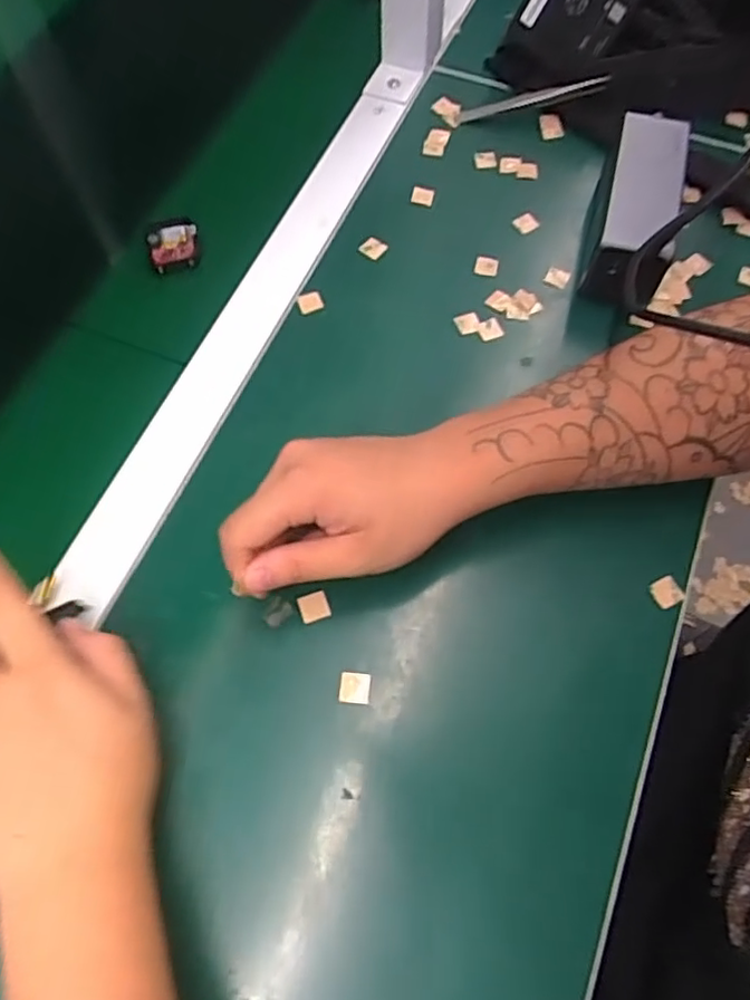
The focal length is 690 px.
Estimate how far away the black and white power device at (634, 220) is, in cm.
48.1
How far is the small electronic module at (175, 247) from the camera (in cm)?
50.5
